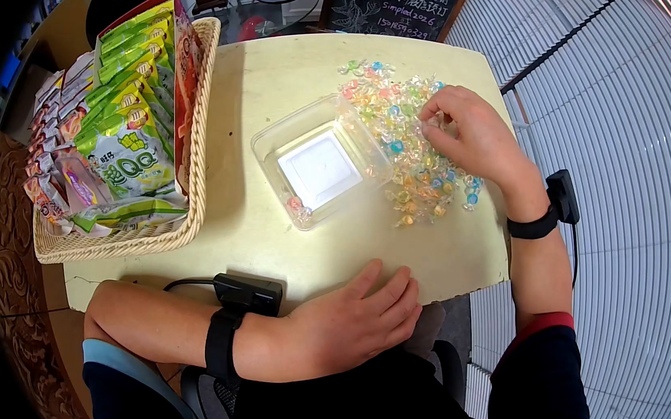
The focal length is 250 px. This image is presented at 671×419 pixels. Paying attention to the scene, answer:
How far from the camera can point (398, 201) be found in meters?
0.279

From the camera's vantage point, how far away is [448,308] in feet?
3.179

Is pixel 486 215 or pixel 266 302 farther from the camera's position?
pixel 486 215

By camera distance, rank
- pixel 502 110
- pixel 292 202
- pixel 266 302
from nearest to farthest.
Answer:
pixel 266 302, pixel 292 202, pixel 502 110

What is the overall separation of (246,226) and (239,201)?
30mm

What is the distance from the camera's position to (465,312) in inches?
38.56

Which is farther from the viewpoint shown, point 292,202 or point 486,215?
point 486,215

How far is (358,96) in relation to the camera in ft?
0.959

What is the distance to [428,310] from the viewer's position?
426 mm

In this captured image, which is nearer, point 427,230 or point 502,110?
point 427,230

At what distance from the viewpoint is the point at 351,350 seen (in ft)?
0.655

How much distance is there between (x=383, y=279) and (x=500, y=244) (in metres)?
0.177

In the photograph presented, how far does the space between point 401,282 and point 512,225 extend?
0.506 ft

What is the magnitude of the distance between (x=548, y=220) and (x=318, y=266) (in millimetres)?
272

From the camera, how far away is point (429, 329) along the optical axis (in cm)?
42.9

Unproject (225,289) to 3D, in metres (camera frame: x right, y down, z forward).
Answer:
(-0.112, 0.080, 0.227)

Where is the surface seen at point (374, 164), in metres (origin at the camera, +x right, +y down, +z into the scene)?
(0.045, -0.052, 0.286)

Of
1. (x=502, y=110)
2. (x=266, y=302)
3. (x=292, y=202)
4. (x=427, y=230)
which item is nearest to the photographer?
(x=266, y=302)

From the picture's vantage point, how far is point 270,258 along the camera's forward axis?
263mm

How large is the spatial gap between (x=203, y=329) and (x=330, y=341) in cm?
11.0

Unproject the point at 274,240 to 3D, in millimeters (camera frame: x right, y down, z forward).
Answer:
(-67, 34, 267)

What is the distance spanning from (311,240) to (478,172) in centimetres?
19.6

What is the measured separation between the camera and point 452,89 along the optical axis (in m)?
0.243
